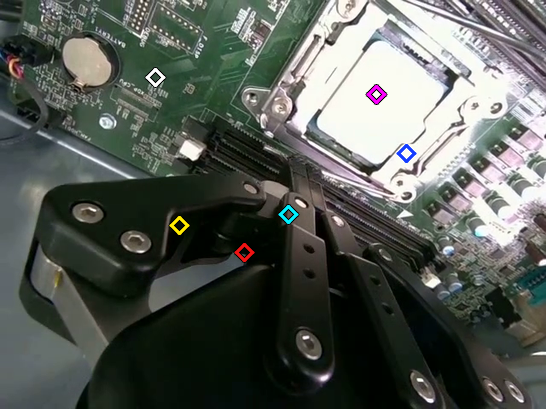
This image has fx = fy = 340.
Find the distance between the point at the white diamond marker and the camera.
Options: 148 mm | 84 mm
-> 148 mm
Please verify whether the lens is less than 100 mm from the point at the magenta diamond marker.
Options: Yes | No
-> No
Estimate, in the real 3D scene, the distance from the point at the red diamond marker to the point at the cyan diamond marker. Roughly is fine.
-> 19 mm
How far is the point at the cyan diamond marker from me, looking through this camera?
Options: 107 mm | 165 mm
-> 107 mm
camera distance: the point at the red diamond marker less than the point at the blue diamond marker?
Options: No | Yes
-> Yes
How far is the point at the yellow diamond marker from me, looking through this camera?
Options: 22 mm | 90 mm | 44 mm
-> 90 mm
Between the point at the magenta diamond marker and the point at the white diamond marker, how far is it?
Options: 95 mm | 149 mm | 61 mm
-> 95 mm
